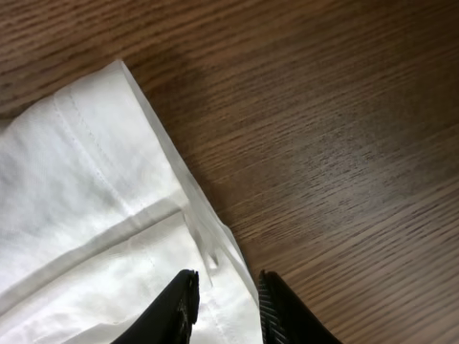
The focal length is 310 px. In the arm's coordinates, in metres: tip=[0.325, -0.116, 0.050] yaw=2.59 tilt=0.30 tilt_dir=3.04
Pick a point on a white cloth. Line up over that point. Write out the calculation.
White cloth: pixel (71, 218)
Going straight down, the gripper lands at: (198, 213)
Gap right in the picture ≈ -0.055 m
Gap up in the picture ≈ 0.003 m
Picture right, in the arm's axes = (cos(yaw), sin(yaw)) = (cos(2.59), sin(2.59)) = (-0.852, 0.524)
Picture up, in the arm's axes = (-sin(yaw), cos(yaw)) = (-0.524, -0.852)
Move = gap right · picture right + gap up · picture up = -0.055 · (-0.852, 0.524) + 0.003 · (-0.524, -0.852) = (0.045, -0.031) m
New position = tip + move = (0.325, -0.116) + (0.045, -0.031) = (0.370, -0.147) m
Length of the move = √(0.045² + (-0.031)²) = 0.055 m
Lined up before the move (within 0.02 m)? 0.055 ≥ 0.02, so no
